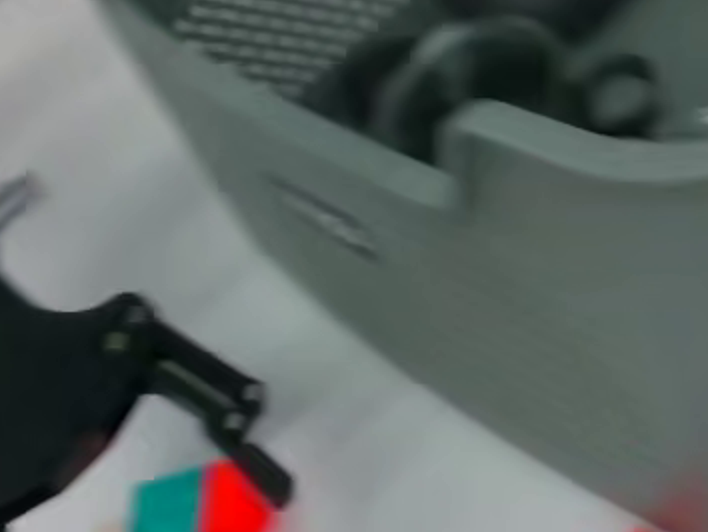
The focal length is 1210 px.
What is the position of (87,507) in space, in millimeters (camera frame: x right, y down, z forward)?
(-110, 99, 498)

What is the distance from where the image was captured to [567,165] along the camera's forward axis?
242mm

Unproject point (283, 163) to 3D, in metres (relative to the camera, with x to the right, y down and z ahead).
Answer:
(-0.023, -0.034, 0.396)

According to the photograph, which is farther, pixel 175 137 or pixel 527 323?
pixel 175 137

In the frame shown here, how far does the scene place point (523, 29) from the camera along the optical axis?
17.52 inches

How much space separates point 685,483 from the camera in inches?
13.39

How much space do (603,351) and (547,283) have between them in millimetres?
25

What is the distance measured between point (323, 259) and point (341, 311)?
0.149ft

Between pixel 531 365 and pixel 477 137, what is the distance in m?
0.114

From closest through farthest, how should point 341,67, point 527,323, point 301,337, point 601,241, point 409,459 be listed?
1. point 601,241
2. point 527,323
3. point 409,459
4. point 301,337
5. point 341,67

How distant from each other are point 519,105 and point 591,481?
0.155 m

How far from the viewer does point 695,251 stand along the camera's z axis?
0.816 feet

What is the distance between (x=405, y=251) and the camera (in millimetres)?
363

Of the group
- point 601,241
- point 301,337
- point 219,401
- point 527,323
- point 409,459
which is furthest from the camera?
point 301,337

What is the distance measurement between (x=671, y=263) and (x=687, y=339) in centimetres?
2.9

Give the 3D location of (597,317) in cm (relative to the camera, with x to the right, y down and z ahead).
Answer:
(6.0, 1.3, 29.7)

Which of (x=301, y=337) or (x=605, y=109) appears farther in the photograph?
(x=301, y=337)

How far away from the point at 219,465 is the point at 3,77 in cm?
41.6

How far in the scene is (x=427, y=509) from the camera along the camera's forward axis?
43.1 centimetres

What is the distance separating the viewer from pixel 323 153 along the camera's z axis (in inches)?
13.35

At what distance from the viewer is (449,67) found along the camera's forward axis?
465 mm

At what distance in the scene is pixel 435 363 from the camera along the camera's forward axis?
43.1 cm

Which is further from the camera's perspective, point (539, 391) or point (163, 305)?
point (163, 305)
